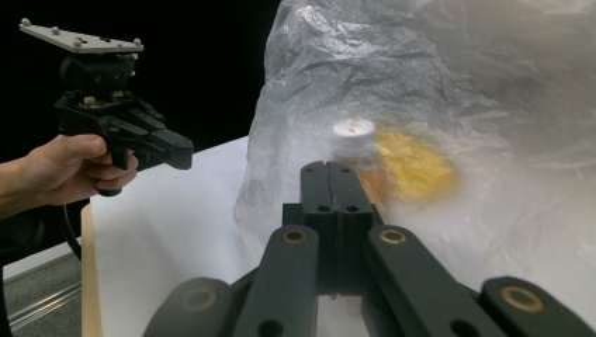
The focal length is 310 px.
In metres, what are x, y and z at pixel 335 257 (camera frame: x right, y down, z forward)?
(0.010, 0.024, 0.081)

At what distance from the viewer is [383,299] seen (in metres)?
0.06

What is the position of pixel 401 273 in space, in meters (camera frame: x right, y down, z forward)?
(0.019, 0.020, 0.057)

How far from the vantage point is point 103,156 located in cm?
29.4

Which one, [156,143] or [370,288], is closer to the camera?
[370,288]

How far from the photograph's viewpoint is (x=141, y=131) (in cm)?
27.0

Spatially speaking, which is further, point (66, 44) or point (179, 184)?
point (179, 184)

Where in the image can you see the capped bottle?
(352, 136)

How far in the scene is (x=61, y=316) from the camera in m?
1.08

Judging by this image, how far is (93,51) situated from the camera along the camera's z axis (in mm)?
259

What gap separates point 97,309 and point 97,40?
0.26 meters

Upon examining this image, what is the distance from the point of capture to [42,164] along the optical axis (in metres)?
0.28

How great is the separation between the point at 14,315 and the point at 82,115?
1.31 metres

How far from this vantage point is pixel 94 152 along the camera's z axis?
0.27 metres

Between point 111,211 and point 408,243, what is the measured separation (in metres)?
0.49

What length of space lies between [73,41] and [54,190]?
0.502ft

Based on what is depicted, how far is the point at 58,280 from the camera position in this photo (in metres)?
1.23

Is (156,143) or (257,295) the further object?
(156,143)
